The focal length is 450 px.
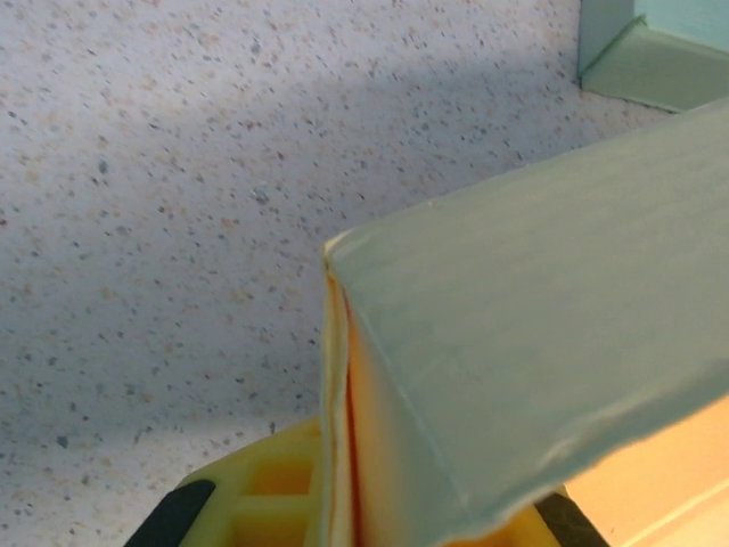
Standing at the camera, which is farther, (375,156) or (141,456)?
(375,156)

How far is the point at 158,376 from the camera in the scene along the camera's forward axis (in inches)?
6.53

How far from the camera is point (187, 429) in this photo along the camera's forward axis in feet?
0.537

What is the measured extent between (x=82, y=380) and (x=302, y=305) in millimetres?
85

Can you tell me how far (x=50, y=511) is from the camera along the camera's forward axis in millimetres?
151

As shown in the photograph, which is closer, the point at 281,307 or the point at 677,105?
the point at 281,307

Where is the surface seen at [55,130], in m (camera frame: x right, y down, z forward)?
(-0.126, -0.058, 0.179)

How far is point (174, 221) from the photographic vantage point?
17.9cm

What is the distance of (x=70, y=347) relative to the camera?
0.163m

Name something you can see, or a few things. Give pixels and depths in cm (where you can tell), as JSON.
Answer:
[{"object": "paper box", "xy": [524, 342]}, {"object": "green box", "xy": [655, 51], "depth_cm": 20.2}]

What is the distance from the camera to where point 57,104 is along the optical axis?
0.595 ft

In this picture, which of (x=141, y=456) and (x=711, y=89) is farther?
(x=711, y=89)

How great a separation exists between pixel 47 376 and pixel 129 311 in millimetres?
35

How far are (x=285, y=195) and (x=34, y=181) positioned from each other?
0.098 m

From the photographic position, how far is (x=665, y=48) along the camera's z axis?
0.653 feet

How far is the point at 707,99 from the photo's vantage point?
0.223 m

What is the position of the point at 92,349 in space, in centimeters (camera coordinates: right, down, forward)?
(-10.1, 2.8, 16.4)

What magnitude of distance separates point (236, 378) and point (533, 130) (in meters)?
0.180
